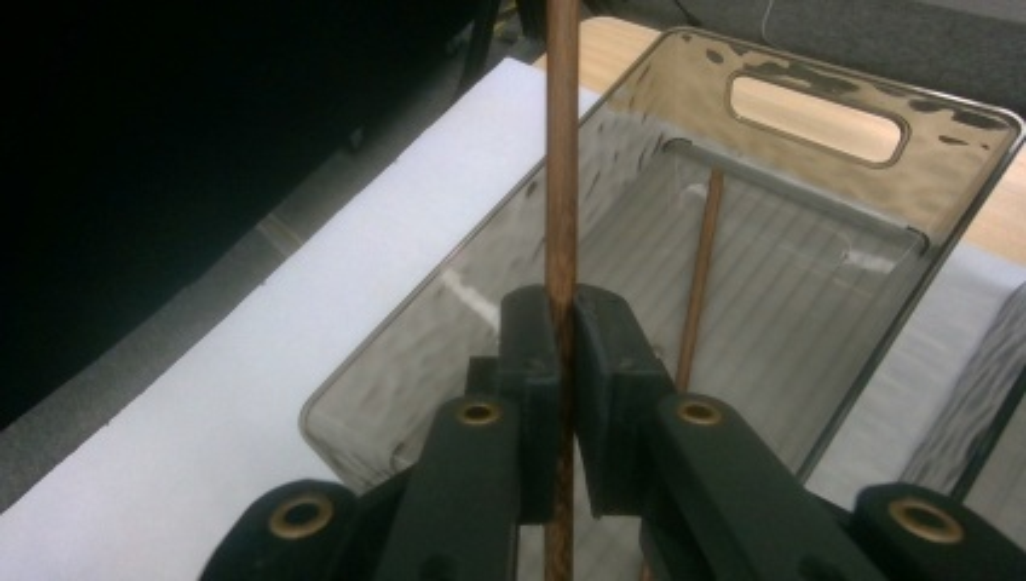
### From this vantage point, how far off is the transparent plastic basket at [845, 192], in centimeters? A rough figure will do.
~27 cm

